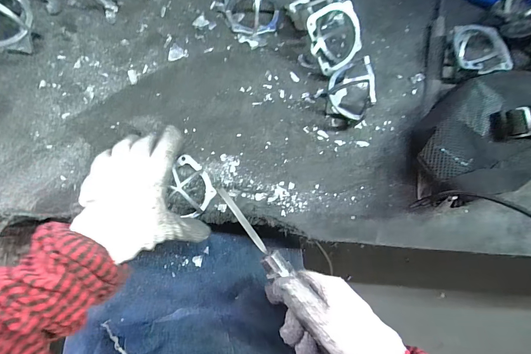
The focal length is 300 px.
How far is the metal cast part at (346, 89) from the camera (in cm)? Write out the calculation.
Edges: (356, 60), (356, 123)
True size ~ 8.6 cm
Size in pixels = 123 - 60 = 63 px
Distance from the camera = focal length * true size / size in pixels = 300 * 8.6 / 63 = 41.0 cm
